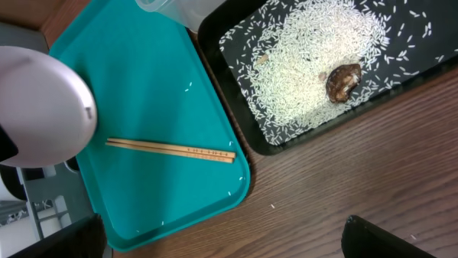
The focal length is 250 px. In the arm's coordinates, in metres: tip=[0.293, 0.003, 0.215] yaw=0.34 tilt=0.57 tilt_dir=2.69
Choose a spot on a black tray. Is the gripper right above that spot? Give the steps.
Black tray: at (234, 12)
Spot straight below the gripper: (300, 160)
Gap right in the image ≈ -0.080 m
Gap up in the image ≈ 0.183 m
Image right, in the arm's axes = (cos(yaw), sin(yaw)) = (cos(0.34), sin(0.34)) = (0.943, 0.333)
Image up, in the arm's axes = (-sin(yaw), cos(yaw)) = (-0.333, 0.943)
Move = gap right · image right + gap up · image up = -0.080 · (0.943, 0.333) + 0.183 · (-0.333, 0.943) = (-0.136, 0.146) m
Goal = tip + move = (0.293, 0.003) + (-0.136, 0.146) = (0.157, 0.149) m
Distance to move = √((-0.136)² + 0.146²) = 0.200 m
Lined up (within 0.02 m)? 0.200 ≥ 0.02, so no
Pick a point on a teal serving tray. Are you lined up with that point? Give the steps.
Teal serving tray: at (156, 192)
Spot straight below the gripper: (300, 160)
Gap right in the image ≈ -0.219 m
Gap up in the image ≈ -0.064 m
Image right, in the arm's axes = (cos(yaw), sin(yaw)) = (cos(0.34), sin(0.34)) = (0.943, 0.333)
Image up, in the arm's axes = (-sin(yaw), cos(yaw)) = (-0.333, 0.943)
Move = gap right · image right + gap up · image up = -0.219 · (0.943, 0.333) + (-0.064) · (-0.333, 0.943) = (-0.185, -0.133) m
Goal = tip + move = (0.293, 0.003) + (-0.185, -0.133) = (0.108, -0.130) m
Distance to move = √((-0.185)² + (-0.133)²) = 0.228 m
Lined up (within 0.02 m)? 0.228 ≥ 0.02, so no
